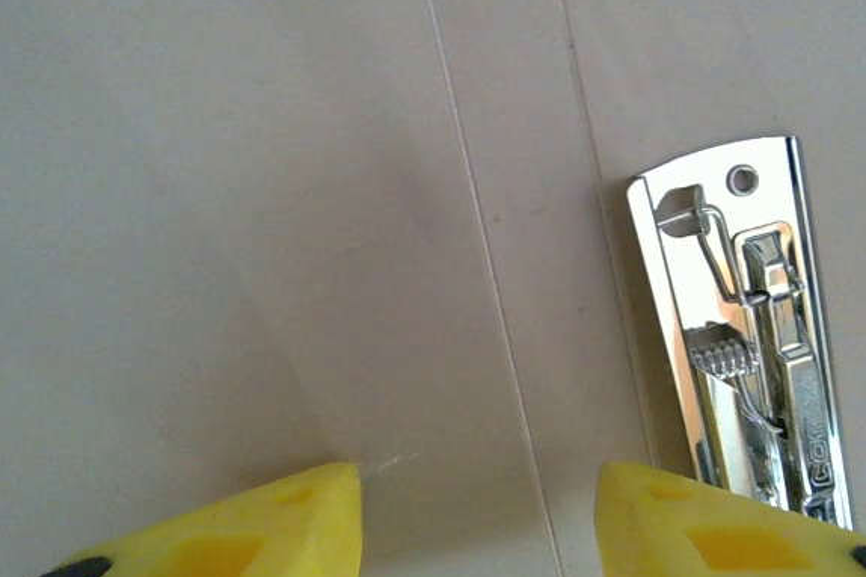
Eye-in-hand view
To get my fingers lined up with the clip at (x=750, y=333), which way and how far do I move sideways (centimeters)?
4.7 cm to the right.
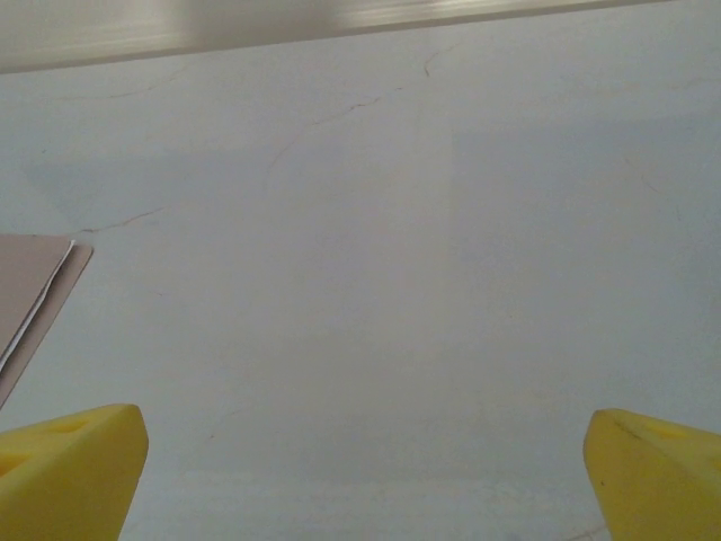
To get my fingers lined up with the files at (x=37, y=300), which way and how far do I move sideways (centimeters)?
17.0 cm to the left.
